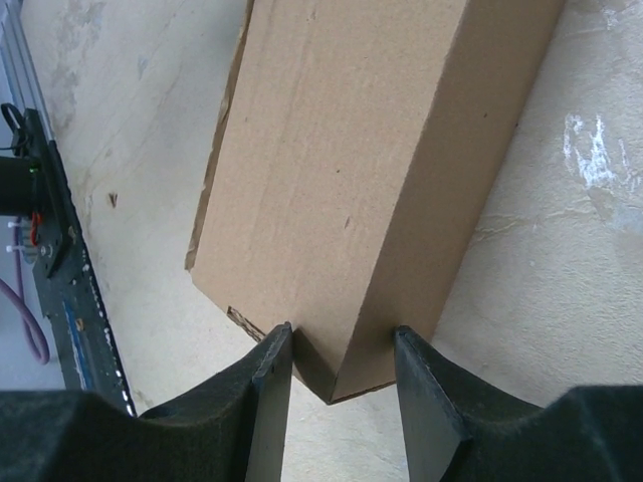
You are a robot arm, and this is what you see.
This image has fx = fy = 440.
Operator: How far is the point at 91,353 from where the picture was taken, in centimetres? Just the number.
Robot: 40.9
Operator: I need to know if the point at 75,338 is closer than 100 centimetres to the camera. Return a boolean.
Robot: True
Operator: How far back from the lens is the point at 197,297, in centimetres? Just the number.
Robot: 29.0
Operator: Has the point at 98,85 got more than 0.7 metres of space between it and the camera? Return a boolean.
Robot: False
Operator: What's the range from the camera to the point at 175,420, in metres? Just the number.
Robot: 0.067
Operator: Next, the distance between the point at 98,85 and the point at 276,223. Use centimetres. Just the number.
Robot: 33.7
